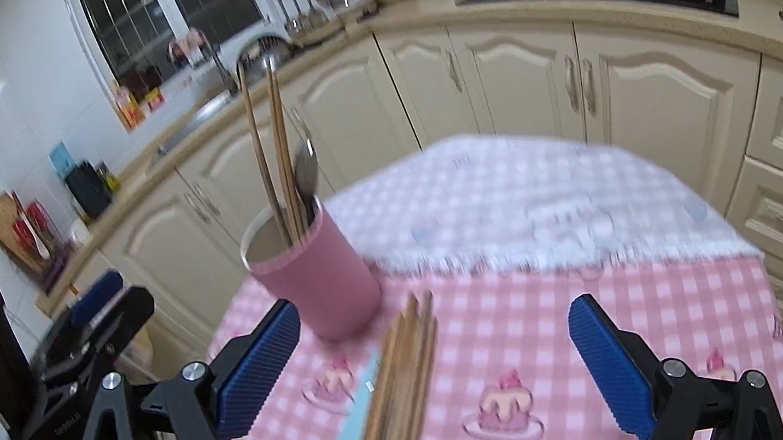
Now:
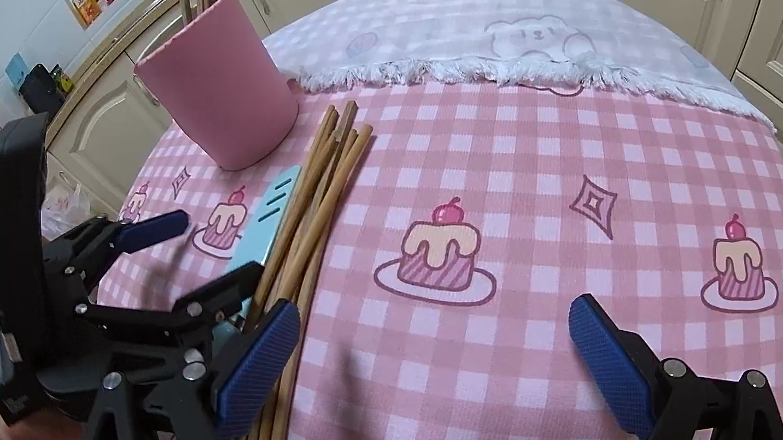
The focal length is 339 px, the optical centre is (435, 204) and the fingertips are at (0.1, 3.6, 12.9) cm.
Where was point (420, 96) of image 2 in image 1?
[481, 287]
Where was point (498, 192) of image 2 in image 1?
[543, 365]
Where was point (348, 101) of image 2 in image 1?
[424, 290]
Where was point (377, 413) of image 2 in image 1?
out of view
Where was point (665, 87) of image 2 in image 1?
[667, 252]
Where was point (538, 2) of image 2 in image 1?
[566, 174]
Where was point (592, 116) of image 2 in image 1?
[610, 293]
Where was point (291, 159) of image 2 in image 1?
[385, 337]
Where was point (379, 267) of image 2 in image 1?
[465, 419]
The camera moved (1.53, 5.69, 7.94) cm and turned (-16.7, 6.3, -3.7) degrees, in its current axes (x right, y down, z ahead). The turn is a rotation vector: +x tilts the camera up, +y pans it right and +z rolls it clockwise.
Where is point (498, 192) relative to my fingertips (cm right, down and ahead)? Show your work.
Same point in image 1: (543, 365)
Lens distortion: too large to triangulate
Estimated depth ≈ 16.3 cm
Right of the camera = (x - centre x) · depth / focal length = (498 - 435) · 16.3 / 339 = 3.0 cm
Down from the camera = (y - centre y) · depth / focal length = (192 - 204) · 16.3 / 339 = -0.6 cm
From the fingertips = (right, down, depth) - fingertips = (3.0, -0.6, 16.3) - (0.1, 3.6, 12.9) = (2.9, -4.2, 3.4) cm
Between the fingers? no
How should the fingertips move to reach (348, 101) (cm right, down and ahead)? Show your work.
Same point in image 1: (424, 290)
Lens distortion: too large to triangulate
Estimated depth ≈ 22.4 cm
Right of the camera ≈ -6.1 cm
Down from the camera ≈ -7.2 cm
From the fingertips = (right, down, depth) - fingertips = (-6.1, -7.2, 22.4) - (0.1, 3.6, 12.9) = (-6.2, -10.8, 9.5) cm
Between the fingers? no
